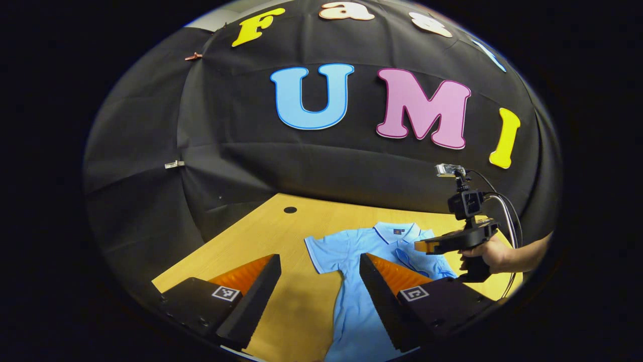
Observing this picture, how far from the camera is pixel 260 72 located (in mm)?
461

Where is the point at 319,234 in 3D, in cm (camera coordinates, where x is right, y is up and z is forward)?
(-0.1, -17.7, 47.9)

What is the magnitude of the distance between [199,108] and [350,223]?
90.3 cm

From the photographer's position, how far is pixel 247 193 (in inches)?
28.55

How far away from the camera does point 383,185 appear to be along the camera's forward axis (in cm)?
56.2

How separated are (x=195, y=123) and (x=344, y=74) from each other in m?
0.697

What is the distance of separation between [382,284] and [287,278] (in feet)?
0.979

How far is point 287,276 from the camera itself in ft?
1.020

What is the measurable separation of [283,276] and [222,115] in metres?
0.765

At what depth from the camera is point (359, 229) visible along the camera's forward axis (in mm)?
498

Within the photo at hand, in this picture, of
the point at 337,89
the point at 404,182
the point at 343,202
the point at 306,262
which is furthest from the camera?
the point at 343,202

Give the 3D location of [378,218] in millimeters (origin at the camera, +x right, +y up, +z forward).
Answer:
(215, -144, 555)

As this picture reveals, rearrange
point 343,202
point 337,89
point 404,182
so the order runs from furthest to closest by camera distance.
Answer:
point 343,202 > point 404,182 > point 337,89

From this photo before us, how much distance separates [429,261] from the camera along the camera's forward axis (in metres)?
0.305

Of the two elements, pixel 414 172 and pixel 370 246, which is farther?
pixel 414 172

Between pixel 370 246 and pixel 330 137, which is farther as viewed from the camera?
pixel 330 137

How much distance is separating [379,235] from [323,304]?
30.3 centimetres

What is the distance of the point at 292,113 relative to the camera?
509mm

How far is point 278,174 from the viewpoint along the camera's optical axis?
2.180 feet

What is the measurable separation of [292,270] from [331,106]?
546 mm

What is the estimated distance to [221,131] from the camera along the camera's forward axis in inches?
24.49

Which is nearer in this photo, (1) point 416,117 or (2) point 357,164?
(1) point 416,117

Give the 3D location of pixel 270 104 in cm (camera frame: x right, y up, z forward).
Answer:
(-18.6, 34.0, 51.5)
